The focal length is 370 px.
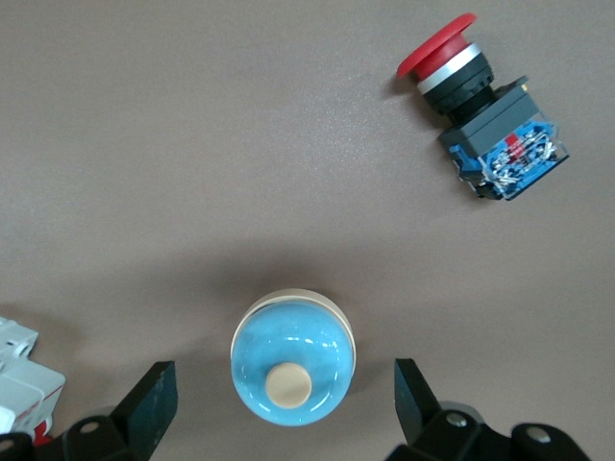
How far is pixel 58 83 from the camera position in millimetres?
184

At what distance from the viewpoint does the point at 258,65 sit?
18.4 cm

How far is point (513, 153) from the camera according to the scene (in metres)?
0.159

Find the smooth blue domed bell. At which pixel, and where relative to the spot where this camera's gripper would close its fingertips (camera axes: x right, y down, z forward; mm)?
(293, 368), offset (4, -2, -6)

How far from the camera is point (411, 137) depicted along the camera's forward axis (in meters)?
0.187

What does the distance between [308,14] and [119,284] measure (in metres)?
0.168

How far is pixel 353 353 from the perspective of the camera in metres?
0.185

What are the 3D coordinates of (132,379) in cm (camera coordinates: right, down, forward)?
(-9.6, 8.0, 20.0)

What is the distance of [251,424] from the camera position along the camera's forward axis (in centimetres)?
20.3

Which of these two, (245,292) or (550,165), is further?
(245,292)

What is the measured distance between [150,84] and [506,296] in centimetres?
21.3

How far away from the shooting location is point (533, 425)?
9.9 cm

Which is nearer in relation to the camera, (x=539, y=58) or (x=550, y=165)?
(x=550, y=165)

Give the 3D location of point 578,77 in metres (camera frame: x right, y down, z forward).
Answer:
(0.134, -0.077, 0.183)

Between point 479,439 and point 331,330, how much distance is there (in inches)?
3.20

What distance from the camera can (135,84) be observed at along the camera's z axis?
0.185 meters
